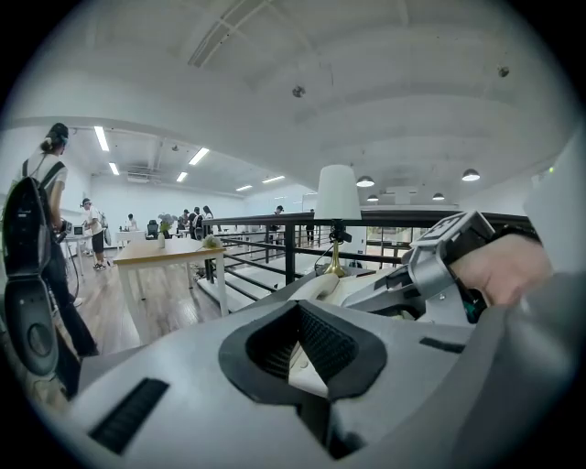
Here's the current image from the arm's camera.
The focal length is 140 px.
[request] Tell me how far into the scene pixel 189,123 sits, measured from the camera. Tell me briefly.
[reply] The range from the camera to pixel 189,123 is 53.9 inches.
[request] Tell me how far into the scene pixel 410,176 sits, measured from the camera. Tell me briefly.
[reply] The range from the camera to pixel 410,176 is 186.1 inches.
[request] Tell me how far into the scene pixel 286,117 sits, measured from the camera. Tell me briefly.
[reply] The range from the camera to pixel 286,117 is 108.4 inches.
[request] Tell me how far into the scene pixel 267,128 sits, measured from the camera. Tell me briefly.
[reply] The range from the camera to pixel 267,128 is 97.9 inches.
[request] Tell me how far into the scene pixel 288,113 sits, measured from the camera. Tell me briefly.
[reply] The range from the camera to pixel 288,113 is 107.1 inches.
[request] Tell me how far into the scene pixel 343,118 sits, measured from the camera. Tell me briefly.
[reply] The range from the camera to pixel 343,118 is 109.2 inches.
